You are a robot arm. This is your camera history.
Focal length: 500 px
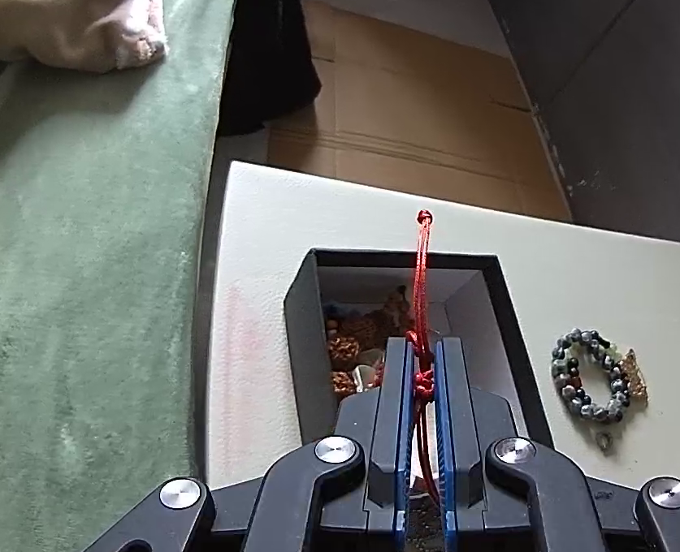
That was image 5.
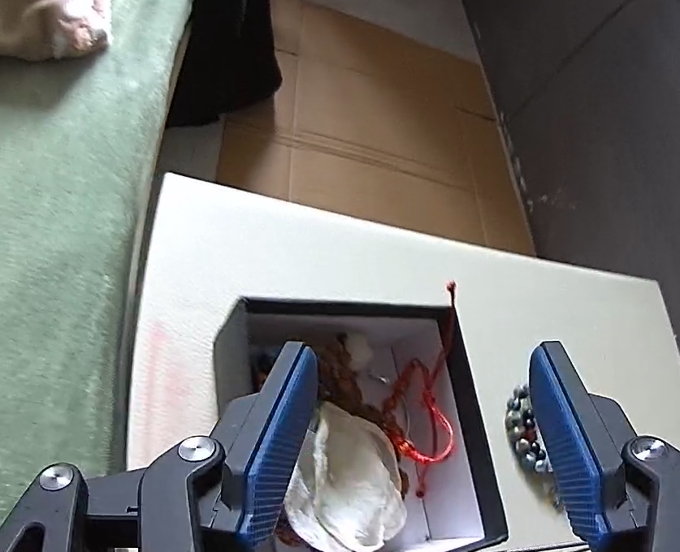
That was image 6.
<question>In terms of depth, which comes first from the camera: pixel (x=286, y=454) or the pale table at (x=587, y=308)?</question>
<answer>Pretty sure it's pixel (x=286, y=454).</answer>
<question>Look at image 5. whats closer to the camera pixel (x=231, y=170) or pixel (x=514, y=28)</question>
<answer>Looks like pixel (x=231, y=170).</answer>
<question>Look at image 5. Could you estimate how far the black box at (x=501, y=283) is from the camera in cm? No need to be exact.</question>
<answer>It's roughly 25 centimetres from the lens.</answer>
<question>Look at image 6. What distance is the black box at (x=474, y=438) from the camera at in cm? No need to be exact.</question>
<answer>Maybe 21 centimetres.</answer>
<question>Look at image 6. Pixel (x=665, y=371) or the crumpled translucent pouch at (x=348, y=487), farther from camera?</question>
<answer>Looks like pixel (x=665, y=371).</answer>
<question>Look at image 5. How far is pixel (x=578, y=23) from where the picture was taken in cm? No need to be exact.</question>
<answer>I'd say 103 centimetres.</answer>
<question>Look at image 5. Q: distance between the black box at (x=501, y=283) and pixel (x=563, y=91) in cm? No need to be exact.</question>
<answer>Just about 106 centimetres.</answer>
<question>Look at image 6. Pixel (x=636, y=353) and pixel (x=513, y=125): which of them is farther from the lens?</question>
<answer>Pixel (x=513, y=125), by depth.</answer>
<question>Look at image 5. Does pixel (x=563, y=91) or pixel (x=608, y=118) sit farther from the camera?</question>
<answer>Pixel (x=563, y=91) is further away.</answer>
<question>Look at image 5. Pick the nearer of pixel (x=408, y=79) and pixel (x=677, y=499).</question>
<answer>Should be pixel (x=677, y=499).</answer>
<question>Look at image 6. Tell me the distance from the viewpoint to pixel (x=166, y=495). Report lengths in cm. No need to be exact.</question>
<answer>It's 8 centimetres away.</answer>
